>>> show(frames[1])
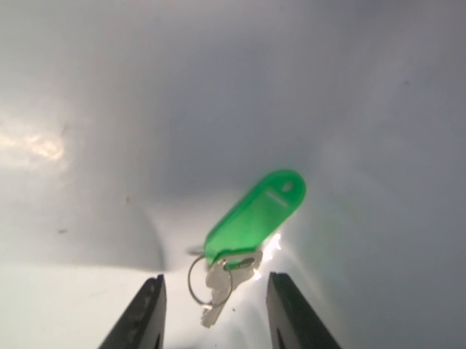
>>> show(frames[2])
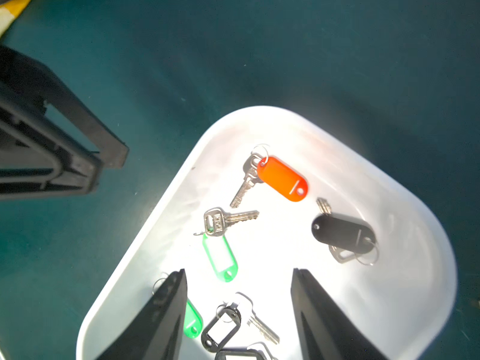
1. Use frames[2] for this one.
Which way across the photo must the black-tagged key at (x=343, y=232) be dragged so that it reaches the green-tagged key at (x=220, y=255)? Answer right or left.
left
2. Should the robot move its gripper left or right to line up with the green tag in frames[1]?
right
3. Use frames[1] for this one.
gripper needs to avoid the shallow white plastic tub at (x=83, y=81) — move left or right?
right
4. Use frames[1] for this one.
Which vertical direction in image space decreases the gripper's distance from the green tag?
up
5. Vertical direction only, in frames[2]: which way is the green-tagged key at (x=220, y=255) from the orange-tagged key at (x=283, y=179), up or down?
down
